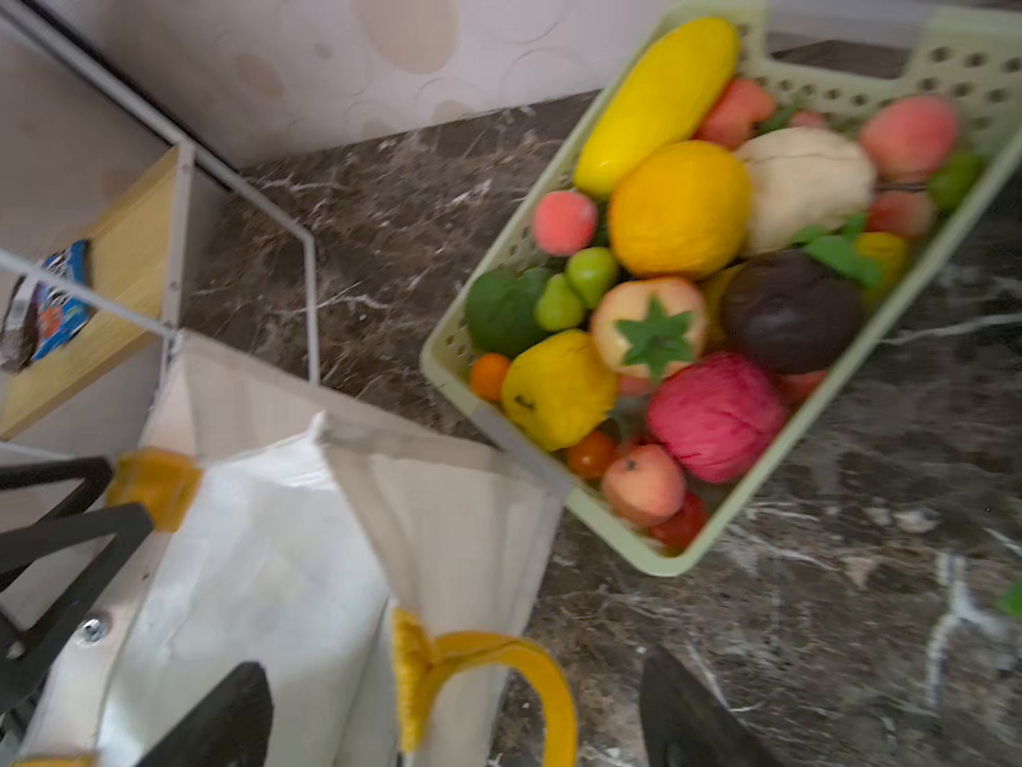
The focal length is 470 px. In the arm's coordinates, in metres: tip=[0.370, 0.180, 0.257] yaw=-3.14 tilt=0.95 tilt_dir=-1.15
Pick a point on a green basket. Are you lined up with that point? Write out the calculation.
Green basket: at (1004, 62)
Spot straight below the gripper: (643, 632)
Offset right in the image ≈ 0.208 m
Offset up in the image ≈ 0.240 m
Image right, in the arm's axes = (cos(yaw), sin(yaw)) = (cos(-3.14), sin(-3.14)) = (-1.000, -0.002)
Image up, in the arm's axes = (-sin(yaw), cos(yaw)) = (0.002, -1.000)
Move = offset right · image right + offset up · image up = 0.208 · (-1.000, -0.002) + 0.240 · (0.002, -1.000) = (-0.208, -0.240) m
New position = tip + move = (0.370, 0.180) + (-0.208, -0.240) = (0.162, -0.060) m
Distance to move = √((-0.208)² + (-0.240)²) = 0.318 m
Lined up (within 0.02 m)? 0.318 ≥ 0.02, so no
